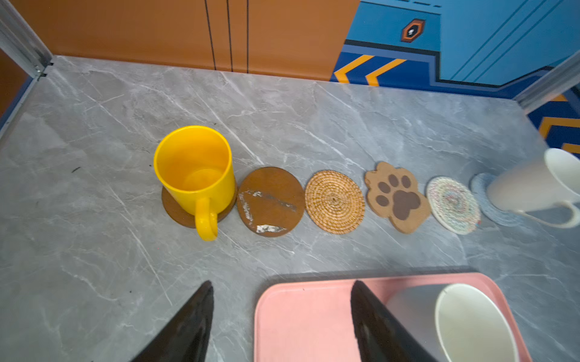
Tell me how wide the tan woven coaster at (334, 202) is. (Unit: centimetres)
Something like 10.7 cm.
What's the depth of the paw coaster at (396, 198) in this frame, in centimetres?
The camera is 36.5 cm from the paw coaster at (396, 198).
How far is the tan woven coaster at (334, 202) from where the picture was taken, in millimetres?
Its depth is about 344 mm.
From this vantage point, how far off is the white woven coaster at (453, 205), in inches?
It's roughly 14.9 in from the lens.
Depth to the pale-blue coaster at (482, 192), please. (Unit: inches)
Close to 15.8 in.
